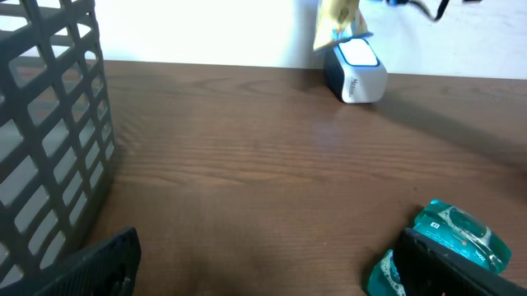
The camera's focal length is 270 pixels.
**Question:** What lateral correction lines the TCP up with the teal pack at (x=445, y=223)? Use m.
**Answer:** 0.142 meters to the right

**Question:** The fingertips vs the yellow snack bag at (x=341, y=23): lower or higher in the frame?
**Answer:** Lower

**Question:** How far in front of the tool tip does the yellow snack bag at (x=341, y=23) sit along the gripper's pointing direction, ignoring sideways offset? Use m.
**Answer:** 0.332 meters

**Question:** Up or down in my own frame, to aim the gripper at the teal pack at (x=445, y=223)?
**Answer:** Down

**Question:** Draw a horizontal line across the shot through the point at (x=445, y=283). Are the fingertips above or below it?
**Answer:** Above

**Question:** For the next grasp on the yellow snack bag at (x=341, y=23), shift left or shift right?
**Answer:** Right

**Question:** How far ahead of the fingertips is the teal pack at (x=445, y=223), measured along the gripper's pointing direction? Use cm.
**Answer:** 9.0 centimeters

